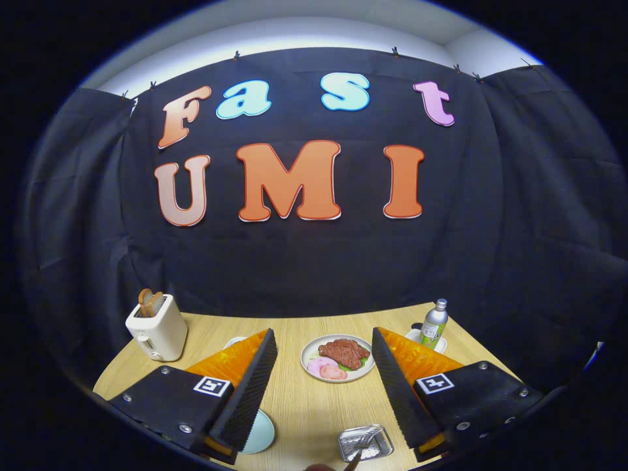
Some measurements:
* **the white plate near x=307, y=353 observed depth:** 51cm
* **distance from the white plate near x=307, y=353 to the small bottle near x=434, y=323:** 35cm
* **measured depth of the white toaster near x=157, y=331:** 39cm
